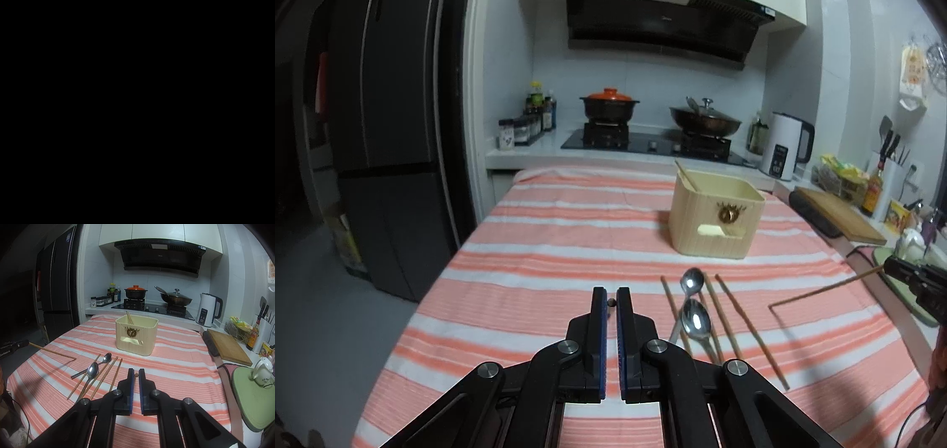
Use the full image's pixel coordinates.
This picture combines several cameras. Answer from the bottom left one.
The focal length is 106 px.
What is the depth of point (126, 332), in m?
0.407
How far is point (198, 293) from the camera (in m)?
1.011
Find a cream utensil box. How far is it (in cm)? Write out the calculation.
Position in the image: (136, 336)
Edges: (115, 331), (155, 338)
Size in the image = sqrt((155 - 115)**2 + (338 - 331)**2) = 41 px
True size ~ 16.6 cm
Depth = focal length * true size / size in the image = 106 * 16.6 / 41 = 42.9 cm
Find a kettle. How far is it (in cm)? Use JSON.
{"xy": [208, 310], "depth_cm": 59.7}
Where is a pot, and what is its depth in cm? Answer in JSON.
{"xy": [136, 292], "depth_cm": 94.3}
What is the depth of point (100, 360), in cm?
38.9
